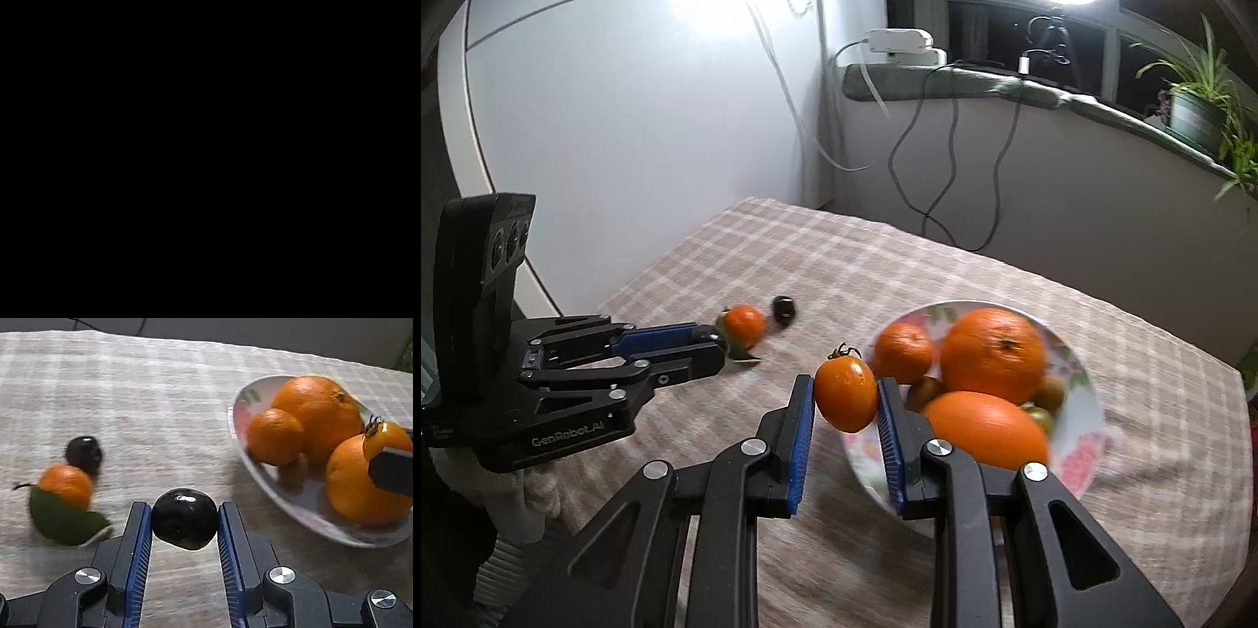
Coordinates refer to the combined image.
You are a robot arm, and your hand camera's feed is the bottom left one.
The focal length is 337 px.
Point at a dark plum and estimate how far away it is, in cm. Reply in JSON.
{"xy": [183, 520], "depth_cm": 11.5}
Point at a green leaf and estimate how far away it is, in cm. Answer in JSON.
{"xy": [65, 518], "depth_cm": 16.3}
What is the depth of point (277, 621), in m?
0.068
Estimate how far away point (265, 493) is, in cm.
23.4
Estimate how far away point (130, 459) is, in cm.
23.3
